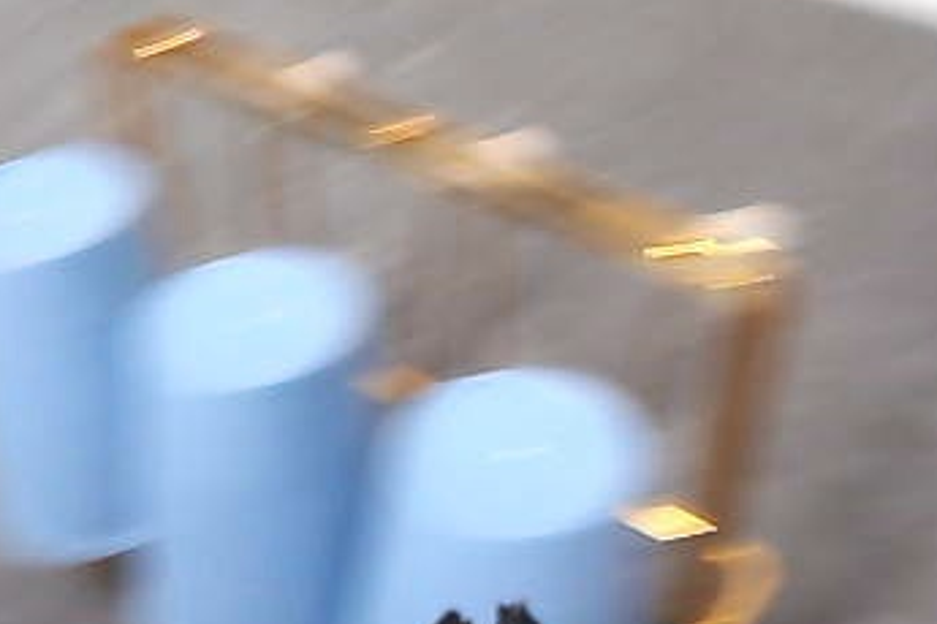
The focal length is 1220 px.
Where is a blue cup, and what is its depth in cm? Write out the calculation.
Position in the image: (253, 345)
Endpoints: (130, 472), (361, 474)
Size in the image = sqrt((361 - 130)^2 + (474 - 472)^2) = 231 px
Actual size: about 6.1 cm
Distance from the camera = focal length * actual size / size in the image = 1220 * 6.1 / 231 = 32.2 cm
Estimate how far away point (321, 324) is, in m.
0.313
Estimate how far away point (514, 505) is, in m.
0.251
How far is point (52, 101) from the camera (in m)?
0.681
